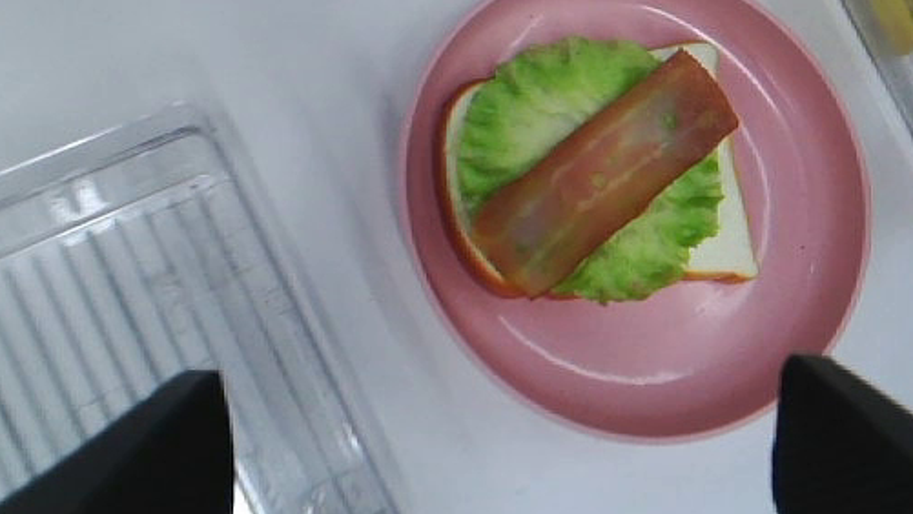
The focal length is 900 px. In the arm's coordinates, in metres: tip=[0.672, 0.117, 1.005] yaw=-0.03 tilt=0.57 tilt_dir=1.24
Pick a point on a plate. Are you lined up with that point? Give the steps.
Plate: pixel (686, 361)
Spot straight below the gripper: (363, 374)
Offset right in the image ~ 0.140 m
Offset up in the image ~ 0.007 m
Image right, in the arm's axes = (cos(yaw), sin(yaw)) = (cos(-0.03), sin(-0.03)) = (1.000, -0.030)
Image up, in the arm's axes = (-sin(yaw), cos(yaw)) = (0.030, 1.000)
Move = offset right * image right + offset up * image up = 0.140 * (1.000, -0.030) + 0.007 * (0.030, 1.000) = (0.140, 0.003) m
Goal = tip + move = (0.672, 0.117) + (0.140, 0.003) = (0.812, 0.120) m
Distance to move = sqrt(0.140**2 + 0.003**2) = 0.140 m
Lined up (within 0.02 m)? 0.140 >= 0.02, so no
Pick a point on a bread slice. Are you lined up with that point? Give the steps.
Bread slice: pixel (726, 257)
Spot straight below the gripper: (363, 374)
Offset right in the image ~ 0.152 m
Offset up in the image ~ 0.052 m
Image right, in the arm's axes = (cos(yaw), sin(yaw)) = (cos(-0.03), sin(-0.03)) = (1.000, -0.030)
Image up, in the arm's axes = (-sin(yaw), cos(yaw)) = (0.030, 1.000)
Move = offset right * image right + offset up * image up = 0.152 * (1.000, -0.030) + 0.052 * (0.030, 1.000) = (0.154, 0.047) m
Goal = tip + move = (0.672, 0.117) + (0.154, 0.047) = (0.826, 0.164) m
Distance to move = sqrt(0.154**2 + 0.047**2) = 0.161 m
Lined up (within 0.02 m)? 0.161 >= 0.02, so no
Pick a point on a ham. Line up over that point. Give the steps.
Ham: pixel (604, 174)
Spot straight below the gripper: (363, 374)
Offset right in the image ~ 0.093 m
Offset up in the image ~ 0.084 m
Image right, in the arm's axes = (cos(yaw), sin(yaw)) = (cos(-0.03), sin(-0.03)) = (1.000, -0.030)
Image up, in the arm's axes = (-sin(yaw), cos(yaw)) = (0.030, 1.000)
Move = offset right * image right + offset up * image up = 0.093 * (1.000, -0.030) + 0.084 * (0.030, 1.000) = (0.096, 0.081) m
Goal = tip + move = (0.672, 0.117) + (0.096, 0.081) = (0.768, 0.198) m
Distance to move = sqrt(0.096**2 + 0.081**2) = 0.126 m
Lined up before the move (within 0.02 m)? 0.126 >= 0.02, so no
